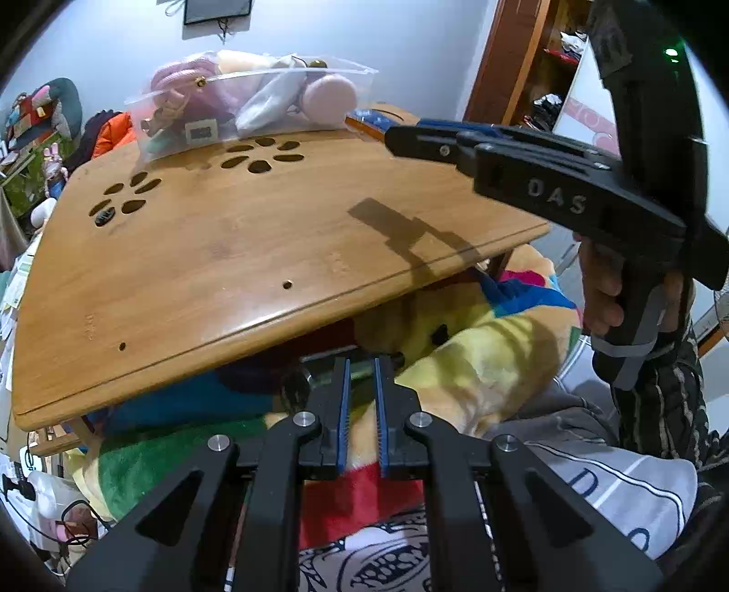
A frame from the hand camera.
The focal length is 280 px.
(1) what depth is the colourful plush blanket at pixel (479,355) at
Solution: 186 millimeters.
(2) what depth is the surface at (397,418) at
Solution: 79 millimeters.
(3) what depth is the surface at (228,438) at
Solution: 64 millimeters.
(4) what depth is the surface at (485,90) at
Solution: 1717 millimeters.
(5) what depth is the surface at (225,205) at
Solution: 170 millimeters.
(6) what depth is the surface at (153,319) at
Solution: 115 millimeters.
